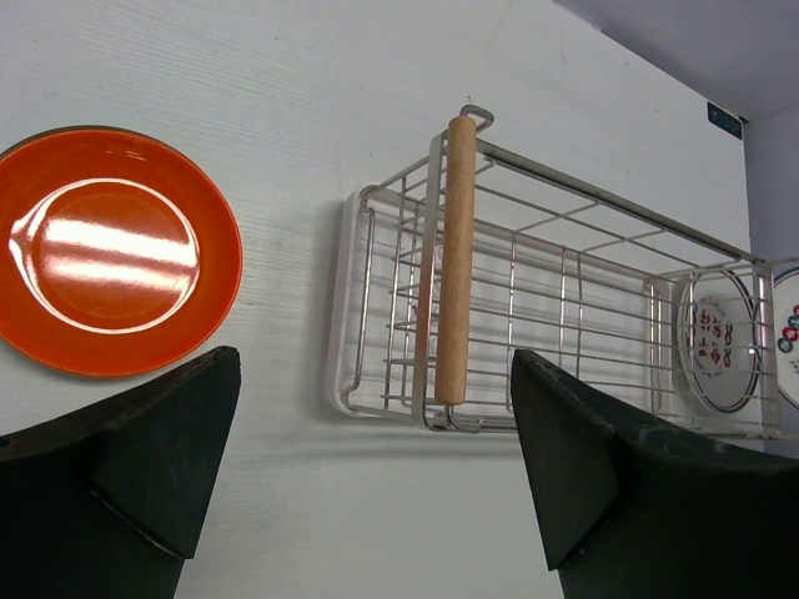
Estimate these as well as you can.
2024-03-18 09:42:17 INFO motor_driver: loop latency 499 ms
Query: What's the forward offset of the red-orange plate at x=106, y=250 from the fingertips along the tool axis? No need to be exact. Tell me briefly.
Result: It's 14 cm.
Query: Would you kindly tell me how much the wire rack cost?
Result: I can't tell from the photo.
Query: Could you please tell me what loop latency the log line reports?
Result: 499 ms
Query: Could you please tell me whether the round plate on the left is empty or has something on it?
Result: The plate on the left is empty.
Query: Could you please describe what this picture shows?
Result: A gripper's two dark fingers are above a pale surface with a red-orange plate on the left, a wire rack with a wooden bar in the middle, and white patterned round items at the right.
Query: What's the left-right separation from the fingertips to the red-orange plate at x=106, y=250? No need to be exact. Tell me briefly.
Result: Roughly 18 cm left for the red-orange plate at x=106, y=250.
